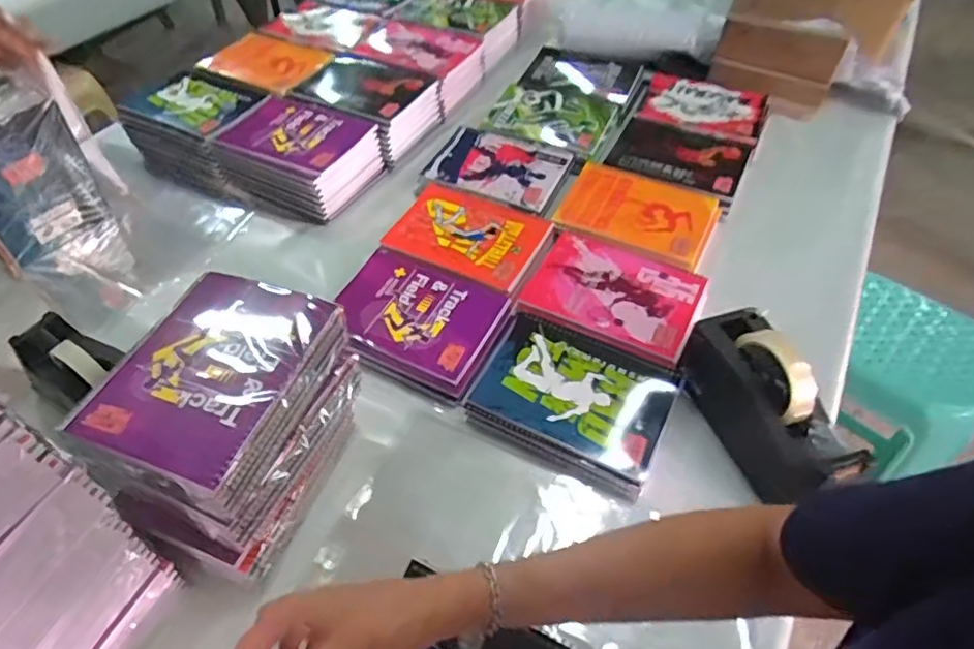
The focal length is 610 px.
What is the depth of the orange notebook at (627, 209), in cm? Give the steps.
Endpoints: (570, 187), (711, 236)
True size ≈ 20.8 cm
Apparent size = √((711 − 570)² + (236 − 187)²) = 149 px
Depth = focal length × true size ÷ apparent size = 610 × 20.8 ÷ 149 = 85.2 cm
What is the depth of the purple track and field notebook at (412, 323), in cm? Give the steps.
Endpoints: (343, 288), (487, 356)
True size ≈ 19.3 cm
Apparent size = √((487 − 343)² + (356 − 288)²) = 159 px
Depth = focal length × true size ÷ apparent size = 610 × 19.3 ÷ 159 = 74.0 cm
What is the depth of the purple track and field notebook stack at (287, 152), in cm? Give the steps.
Endpoints: (232, 124), (367, 187)
True size ≈ 22.4 cm
Apparent size = √((367 − 232)² + (187 − 124)²) = 149 px
Depth = focal length × true size ÷ apparent size = 610 × 22.4 ÷ 149 = 91.7 cm
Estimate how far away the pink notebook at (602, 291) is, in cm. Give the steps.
Endpoints: (539, 264), (693, 325)
True size ≈ 20.4 cm
Apparent size = √((693 − 539)² + (325 − 264)²) = 166 px
Depth = focal length × true size ÷ apparent size = 610 × 20.4 ÷ 166 = 75.0 cm
